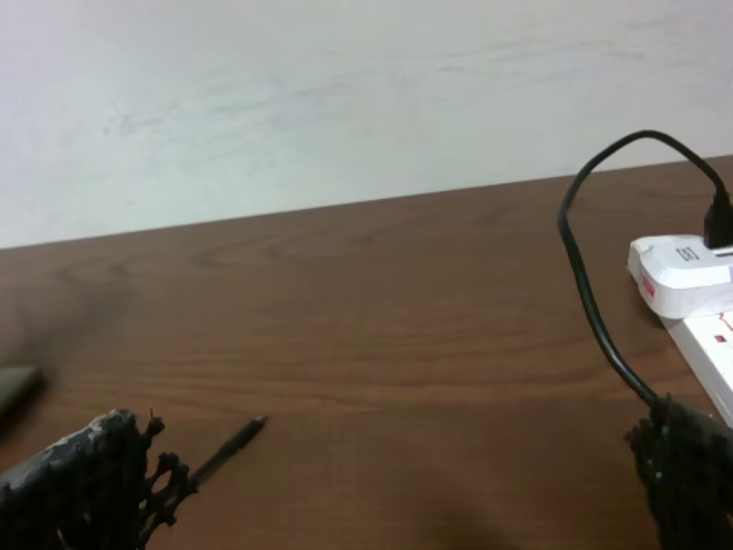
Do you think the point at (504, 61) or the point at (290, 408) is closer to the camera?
The point at (504, 61) and the point at (290, 408) differ in depth, and the closer of them is the point at (290, 408).
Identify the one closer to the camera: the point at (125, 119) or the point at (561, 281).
For the point at (125, 119) versus the point at (561, 281), closer to the camera is the point at (561, 281).
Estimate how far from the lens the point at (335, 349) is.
Judging by eye, the point at (335, 349) is 39.0 centimetres from the camera.
